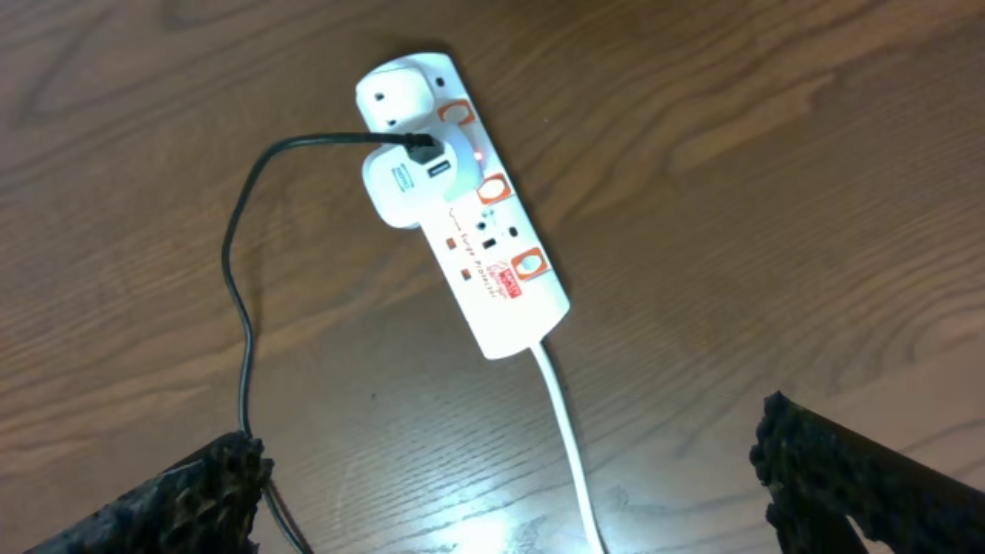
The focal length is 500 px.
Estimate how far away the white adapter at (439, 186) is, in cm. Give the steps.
Physical size ≈ 20.3 cm
Opposite edges: (379, 66), (521, 350)
Apparent size = √((521 − 379)² + (350 − 66)²) = 318 px
Distance = focal length × physical size ÷ apparent size = 500 × 20.3 ÷ 318 = 31.9 cm
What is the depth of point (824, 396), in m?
0.33
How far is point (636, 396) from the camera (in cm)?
34.2
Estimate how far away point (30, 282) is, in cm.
37.8
